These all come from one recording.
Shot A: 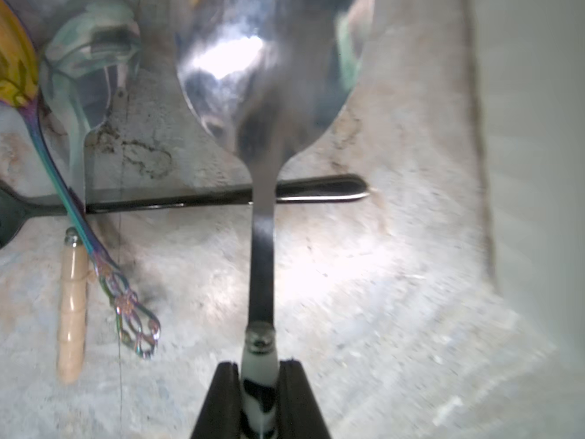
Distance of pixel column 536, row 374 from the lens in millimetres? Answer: 193mm
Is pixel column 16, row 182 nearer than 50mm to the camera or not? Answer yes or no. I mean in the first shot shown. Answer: no
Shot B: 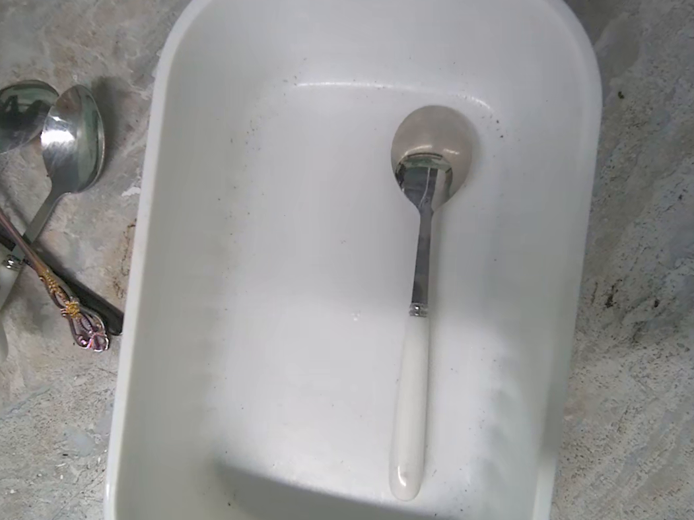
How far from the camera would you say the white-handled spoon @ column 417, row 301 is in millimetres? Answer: 214mm
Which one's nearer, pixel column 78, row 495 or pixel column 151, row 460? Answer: pixel column 151, row 460
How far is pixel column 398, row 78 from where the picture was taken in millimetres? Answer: 226mm
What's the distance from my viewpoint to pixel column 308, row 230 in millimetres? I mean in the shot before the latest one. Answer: 147mm
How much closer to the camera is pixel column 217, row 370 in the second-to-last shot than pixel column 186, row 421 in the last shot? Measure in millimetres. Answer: 138mm
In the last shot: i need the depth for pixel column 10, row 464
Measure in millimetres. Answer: 238mm
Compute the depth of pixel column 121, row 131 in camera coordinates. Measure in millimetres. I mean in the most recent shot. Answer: 246mm
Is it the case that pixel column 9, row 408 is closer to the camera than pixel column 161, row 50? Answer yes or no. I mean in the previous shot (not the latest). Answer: no
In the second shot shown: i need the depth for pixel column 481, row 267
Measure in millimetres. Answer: 215mm
